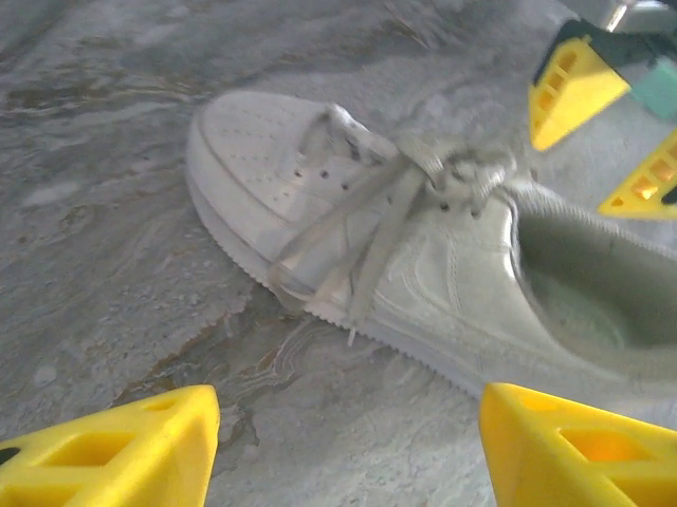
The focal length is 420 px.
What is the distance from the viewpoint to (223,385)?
22.0 centimetres

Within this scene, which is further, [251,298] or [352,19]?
[352,19]

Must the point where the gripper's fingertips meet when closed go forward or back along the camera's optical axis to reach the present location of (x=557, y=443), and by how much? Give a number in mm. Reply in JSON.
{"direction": "back", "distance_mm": 28}

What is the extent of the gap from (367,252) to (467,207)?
0.051 metres

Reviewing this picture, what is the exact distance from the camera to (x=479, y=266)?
16.2 cm

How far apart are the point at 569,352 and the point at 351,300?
98 mm

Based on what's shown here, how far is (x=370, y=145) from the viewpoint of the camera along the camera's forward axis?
0.195 meters

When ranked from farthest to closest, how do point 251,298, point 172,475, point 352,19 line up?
point 352,19 > point 251,298 > point 172,475

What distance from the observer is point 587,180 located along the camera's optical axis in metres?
0.301

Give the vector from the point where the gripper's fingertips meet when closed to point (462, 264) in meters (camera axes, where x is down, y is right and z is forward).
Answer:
(-0.031, 0.046, 0.073)

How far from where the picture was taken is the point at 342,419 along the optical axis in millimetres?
218

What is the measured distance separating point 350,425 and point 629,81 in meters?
0.255

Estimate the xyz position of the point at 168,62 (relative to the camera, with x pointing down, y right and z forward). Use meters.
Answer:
(-0.147, -0.134, 0.315)

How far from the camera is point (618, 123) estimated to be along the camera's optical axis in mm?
329

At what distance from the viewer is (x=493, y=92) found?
1.086ft

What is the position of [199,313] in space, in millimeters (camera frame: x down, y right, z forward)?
(34, -82, 236)

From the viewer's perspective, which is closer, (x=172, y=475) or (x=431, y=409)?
(x=172, y=475)

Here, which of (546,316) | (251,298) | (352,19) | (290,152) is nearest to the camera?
(546,316)

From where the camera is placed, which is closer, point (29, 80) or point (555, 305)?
point (555, 305)

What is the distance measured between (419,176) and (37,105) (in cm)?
28.1

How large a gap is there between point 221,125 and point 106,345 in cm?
13.6

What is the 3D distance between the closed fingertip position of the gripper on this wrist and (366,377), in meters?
0.140

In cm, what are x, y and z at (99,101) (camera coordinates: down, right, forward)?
(-10.9, -17.4, 29.4)

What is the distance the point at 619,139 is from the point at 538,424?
0.332m

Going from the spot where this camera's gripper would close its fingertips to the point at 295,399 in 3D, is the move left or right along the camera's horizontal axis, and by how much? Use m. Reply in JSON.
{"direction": "left", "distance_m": 0.027}

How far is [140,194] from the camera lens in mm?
265

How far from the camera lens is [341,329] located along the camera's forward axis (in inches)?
9.39
